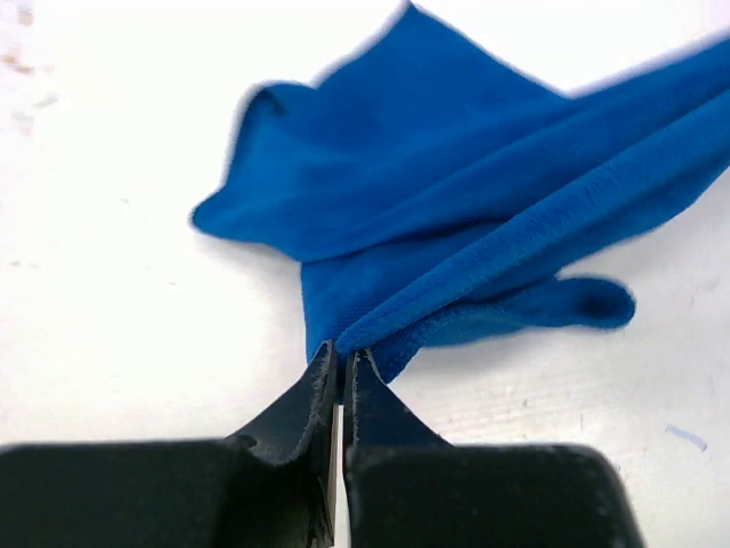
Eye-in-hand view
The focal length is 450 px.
the blue towel located at (431, 185) lateral position vs fingertips:
right: 4.3 centimetres
TCP to the blue towel located at (431, 185) along tool axis:
12.6 centimetres
